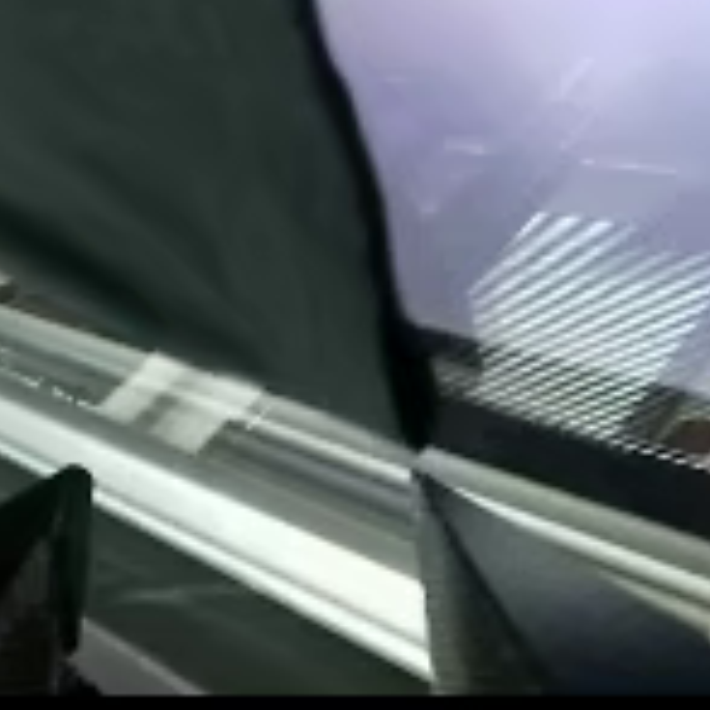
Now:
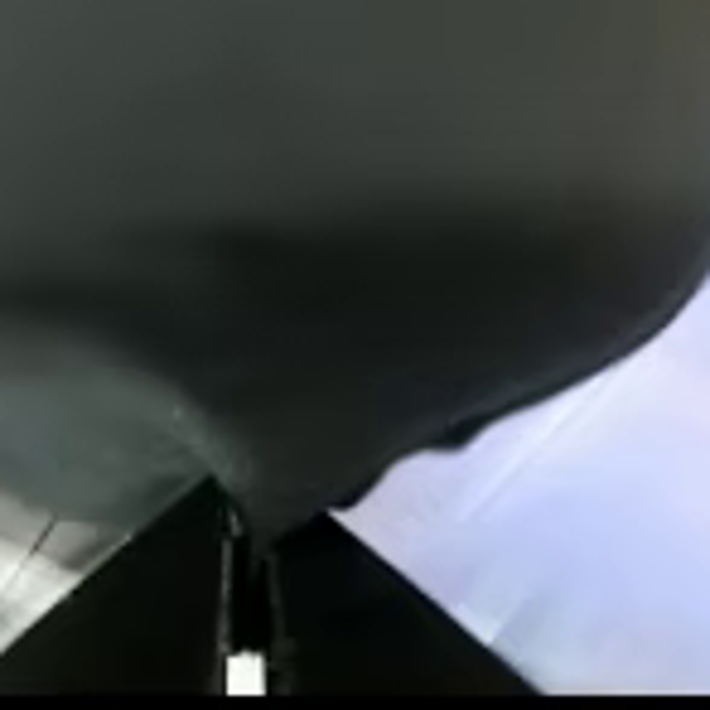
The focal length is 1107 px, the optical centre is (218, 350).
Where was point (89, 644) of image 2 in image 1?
on the gripper
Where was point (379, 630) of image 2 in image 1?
on the gripper
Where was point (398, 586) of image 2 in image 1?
on the gripper
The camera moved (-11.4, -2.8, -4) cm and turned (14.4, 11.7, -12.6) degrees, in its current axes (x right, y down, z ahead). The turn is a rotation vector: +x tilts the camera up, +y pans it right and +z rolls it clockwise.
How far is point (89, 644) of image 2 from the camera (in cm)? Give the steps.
In image 1: it moves with the camera, so can't triangulate
Depth ≈ 13.0 cm
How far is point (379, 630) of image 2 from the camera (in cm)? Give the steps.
In image 1: it moves with the camera, so can't triangulate
Depth ≈ 13.7 cm
